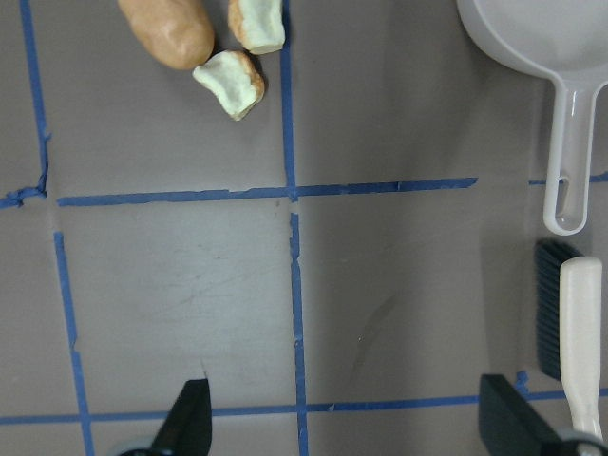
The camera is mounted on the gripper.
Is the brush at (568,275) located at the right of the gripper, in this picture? yes
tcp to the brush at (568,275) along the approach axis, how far 24.5 centimeters
